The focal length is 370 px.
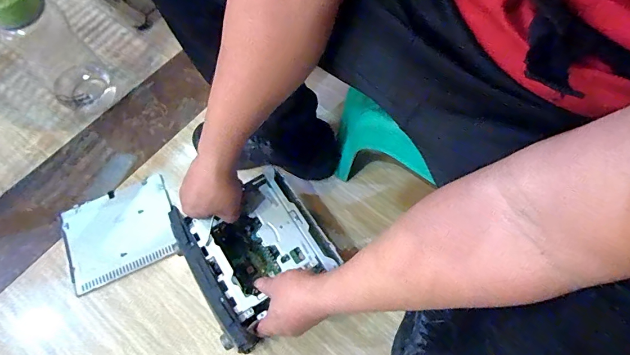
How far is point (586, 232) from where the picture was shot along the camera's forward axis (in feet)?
0.65

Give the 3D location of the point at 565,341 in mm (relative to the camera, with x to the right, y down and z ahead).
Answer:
(150, 98, 224)

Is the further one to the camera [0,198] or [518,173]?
[0,198]

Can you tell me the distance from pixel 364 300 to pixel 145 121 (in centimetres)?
58.6

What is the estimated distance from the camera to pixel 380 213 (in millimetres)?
642

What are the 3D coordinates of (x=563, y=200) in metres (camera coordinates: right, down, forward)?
(0.135, 0.013, 0.203)

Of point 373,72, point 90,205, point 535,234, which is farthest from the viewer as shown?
point 90,205

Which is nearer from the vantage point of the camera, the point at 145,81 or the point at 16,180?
the point at 16,180

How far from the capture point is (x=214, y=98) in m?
0.39

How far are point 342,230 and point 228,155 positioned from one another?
289 millimetres

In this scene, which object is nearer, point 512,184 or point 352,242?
point 512,184

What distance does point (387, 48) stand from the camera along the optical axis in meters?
0.34

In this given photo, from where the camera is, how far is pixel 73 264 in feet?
1.99

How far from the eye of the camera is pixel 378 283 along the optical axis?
1.035 ft

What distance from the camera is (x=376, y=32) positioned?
1.139ft

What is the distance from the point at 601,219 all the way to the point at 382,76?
0.22 m

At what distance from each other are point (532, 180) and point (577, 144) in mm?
30

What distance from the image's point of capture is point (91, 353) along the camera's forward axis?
1.824 ft

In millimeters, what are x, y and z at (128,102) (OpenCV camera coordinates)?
(-373, -149, 749)

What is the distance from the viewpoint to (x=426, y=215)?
299 millimetres

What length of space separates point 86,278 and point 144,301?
0.337 feet

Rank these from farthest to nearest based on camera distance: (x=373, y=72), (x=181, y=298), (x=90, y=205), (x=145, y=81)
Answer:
(x=145, y=81) → (x=90, y=205) → (x=181, y=298) → (x=373, y=72)

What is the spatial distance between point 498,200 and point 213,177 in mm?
291
